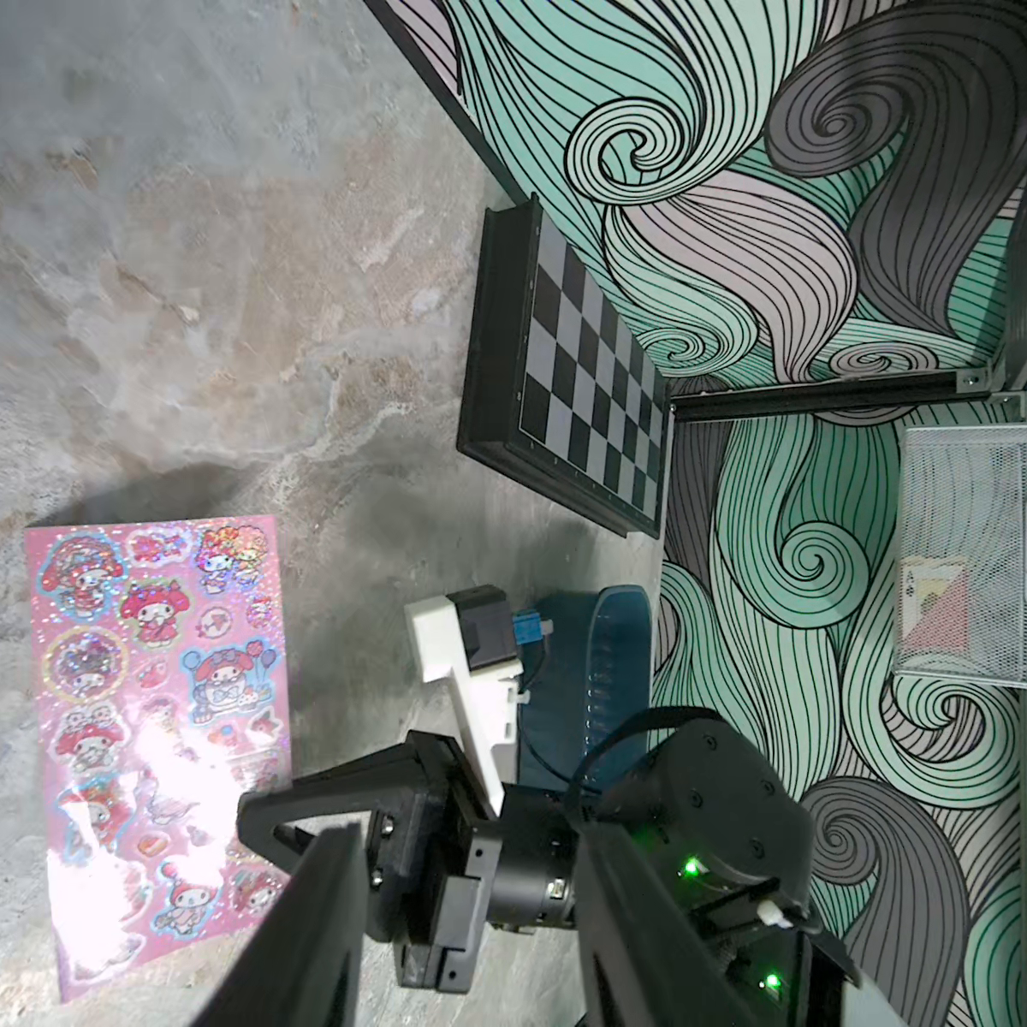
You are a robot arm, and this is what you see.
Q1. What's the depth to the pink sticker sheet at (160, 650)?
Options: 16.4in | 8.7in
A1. 8.7in

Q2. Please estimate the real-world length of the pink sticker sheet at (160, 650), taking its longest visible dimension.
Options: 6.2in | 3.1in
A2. 6.2in

